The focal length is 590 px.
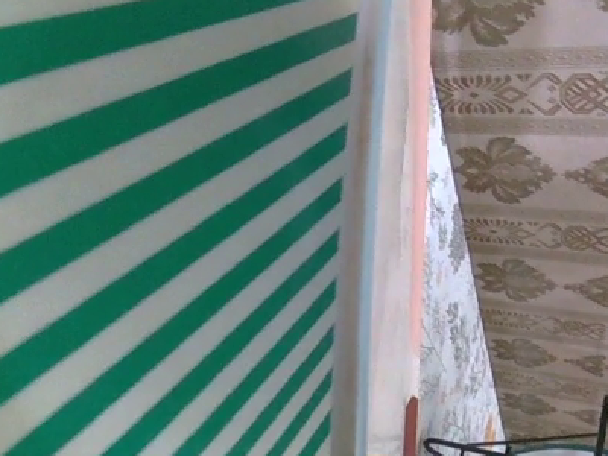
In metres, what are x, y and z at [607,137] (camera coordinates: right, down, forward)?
(0.196, -0.058, 0.378)

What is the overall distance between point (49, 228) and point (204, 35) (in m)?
0.071

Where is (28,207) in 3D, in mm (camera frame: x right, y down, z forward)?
(-57, -4, 125)

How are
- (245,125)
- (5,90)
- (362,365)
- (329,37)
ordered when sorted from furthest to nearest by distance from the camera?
(329,37) > (245,125) > (5,90) > (362,365)

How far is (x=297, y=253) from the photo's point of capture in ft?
0.725

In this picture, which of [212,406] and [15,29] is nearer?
[15,29]

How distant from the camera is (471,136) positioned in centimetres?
42.1

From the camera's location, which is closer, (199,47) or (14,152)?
(14,152)

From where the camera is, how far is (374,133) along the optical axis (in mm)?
73

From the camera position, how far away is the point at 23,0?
0.120m

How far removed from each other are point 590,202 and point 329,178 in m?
0.275

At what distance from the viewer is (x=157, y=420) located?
0.532 ft

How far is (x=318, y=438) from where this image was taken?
0.253 metres

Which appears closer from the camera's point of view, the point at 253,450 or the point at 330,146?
the point at 253,450

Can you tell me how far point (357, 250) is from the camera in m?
0.069

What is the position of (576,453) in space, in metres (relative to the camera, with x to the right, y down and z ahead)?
(0.177, 0.146, 0.365)

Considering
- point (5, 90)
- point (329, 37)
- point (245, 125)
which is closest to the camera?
point (5, 90)

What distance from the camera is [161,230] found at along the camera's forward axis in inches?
6.24

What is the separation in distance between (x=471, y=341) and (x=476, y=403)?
9.1cm

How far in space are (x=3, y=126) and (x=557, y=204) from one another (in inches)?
16.03

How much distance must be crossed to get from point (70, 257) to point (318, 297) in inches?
4.84

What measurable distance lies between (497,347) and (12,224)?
603 mm

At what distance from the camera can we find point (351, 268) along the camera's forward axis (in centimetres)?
6.9
